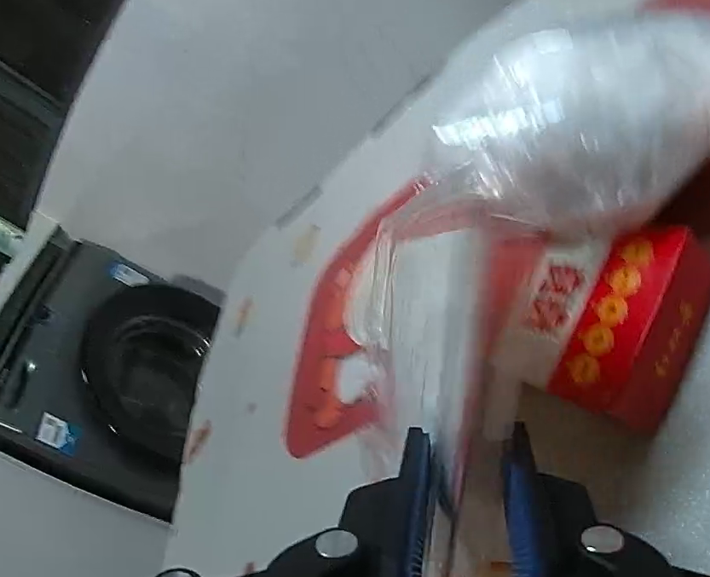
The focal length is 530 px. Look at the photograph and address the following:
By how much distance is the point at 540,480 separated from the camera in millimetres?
89

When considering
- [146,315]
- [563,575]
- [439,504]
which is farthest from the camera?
[146,315]

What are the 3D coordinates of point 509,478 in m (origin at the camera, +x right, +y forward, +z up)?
(0.029, 0.095, -0.037)

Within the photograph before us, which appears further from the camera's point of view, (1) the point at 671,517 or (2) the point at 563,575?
(1) the point at 671,517

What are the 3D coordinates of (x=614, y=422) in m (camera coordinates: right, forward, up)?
(0.078, 0.142, -0.041)

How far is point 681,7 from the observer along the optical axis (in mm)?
203

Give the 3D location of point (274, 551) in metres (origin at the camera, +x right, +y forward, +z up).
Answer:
(-0.055, 0.287, -0.156)

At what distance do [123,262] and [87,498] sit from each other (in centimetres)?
63.6

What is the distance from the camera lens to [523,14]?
0.368 m

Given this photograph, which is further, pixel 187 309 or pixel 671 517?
pixel 187 309

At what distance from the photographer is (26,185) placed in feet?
4.342

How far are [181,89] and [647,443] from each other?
117.7 centimetres

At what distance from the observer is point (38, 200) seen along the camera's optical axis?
1.220m

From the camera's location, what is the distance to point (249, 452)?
1.268ft

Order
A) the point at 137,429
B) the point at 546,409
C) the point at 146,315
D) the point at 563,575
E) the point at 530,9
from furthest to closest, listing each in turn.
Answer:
the point at 146,315
the point at 137,429
the point at 530,9
the point at 546,409
the point at 563,575

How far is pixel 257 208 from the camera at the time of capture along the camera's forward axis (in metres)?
1.273

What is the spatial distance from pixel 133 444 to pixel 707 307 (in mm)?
1044

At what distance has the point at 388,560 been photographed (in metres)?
0.075

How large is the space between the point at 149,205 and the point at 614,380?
4.252 ft

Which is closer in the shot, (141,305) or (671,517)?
(671,517)

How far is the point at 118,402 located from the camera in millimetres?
991

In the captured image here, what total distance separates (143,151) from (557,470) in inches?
48.43

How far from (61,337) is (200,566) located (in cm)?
83.2
